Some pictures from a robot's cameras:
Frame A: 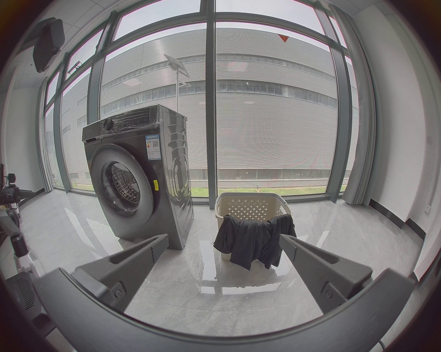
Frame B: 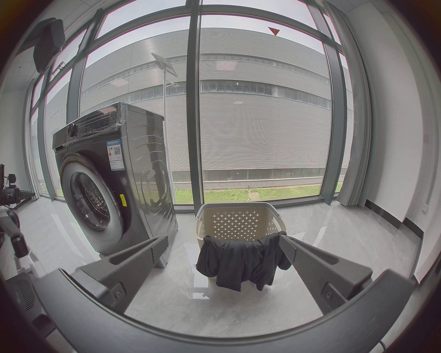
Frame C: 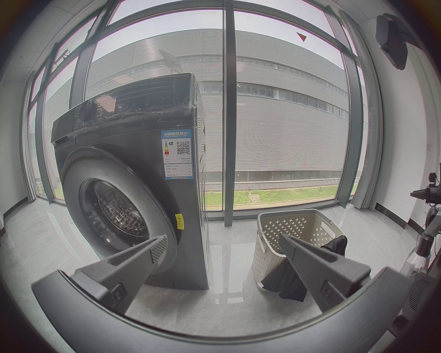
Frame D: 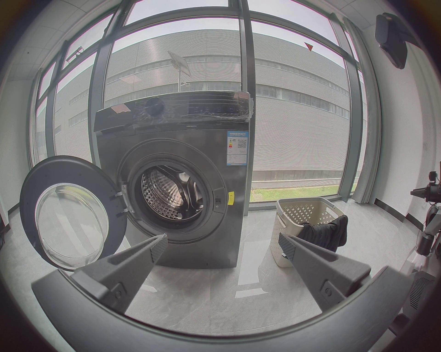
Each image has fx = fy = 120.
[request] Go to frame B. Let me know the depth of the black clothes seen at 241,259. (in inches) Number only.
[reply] 14.5
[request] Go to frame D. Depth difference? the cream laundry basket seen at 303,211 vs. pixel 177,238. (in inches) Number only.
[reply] 7.7
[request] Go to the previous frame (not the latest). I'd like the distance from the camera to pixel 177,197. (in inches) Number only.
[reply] 10.8
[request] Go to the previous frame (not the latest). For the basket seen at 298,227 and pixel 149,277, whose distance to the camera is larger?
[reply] basket seen at 298,227
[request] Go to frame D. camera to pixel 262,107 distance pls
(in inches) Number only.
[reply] 35.7
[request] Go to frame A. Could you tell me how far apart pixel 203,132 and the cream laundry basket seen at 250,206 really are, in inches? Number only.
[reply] 29.7
